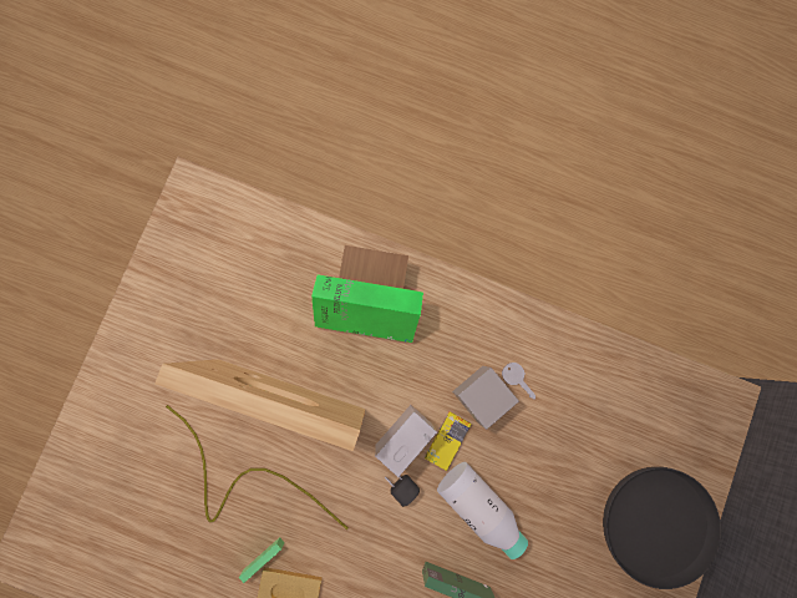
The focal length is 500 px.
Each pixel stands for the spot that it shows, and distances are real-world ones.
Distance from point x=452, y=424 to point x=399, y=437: 9.0 cm
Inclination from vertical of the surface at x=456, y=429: 90 deg
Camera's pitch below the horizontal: 84 deg
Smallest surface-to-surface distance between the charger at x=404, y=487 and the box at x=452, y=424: 2.8 cm
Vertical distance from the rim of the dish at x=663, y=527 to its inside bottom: 1.8 cm
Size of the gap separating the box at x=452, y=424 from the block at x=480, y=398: 0.7 cm
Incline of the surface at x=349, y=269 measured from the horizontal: 0 deg
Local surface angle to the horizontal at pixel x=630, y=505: 0 deg
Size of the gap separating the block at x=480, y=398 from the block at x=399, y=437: 4.5 cm
